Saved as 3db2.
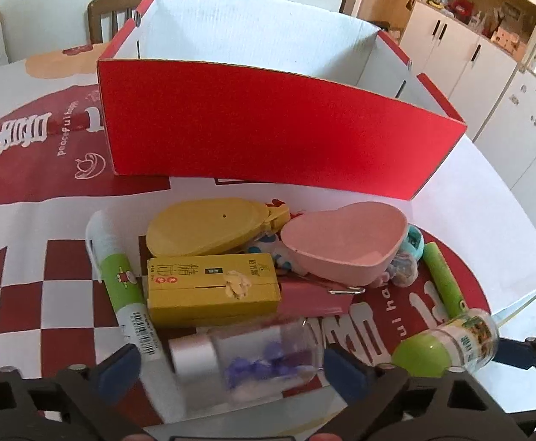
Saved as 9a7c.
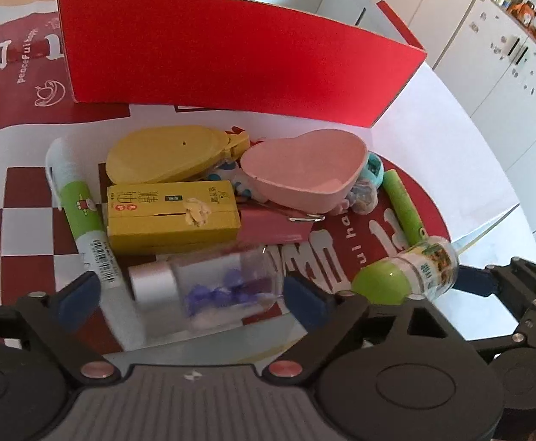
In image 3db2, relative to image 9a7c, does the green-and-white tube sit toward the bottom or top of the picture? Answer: Bottom
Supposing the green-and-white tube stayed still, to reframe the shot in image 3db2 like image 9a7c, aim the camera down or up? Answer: Down
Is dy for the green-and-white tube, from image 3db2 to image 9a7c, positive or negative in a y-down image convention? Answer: Negative
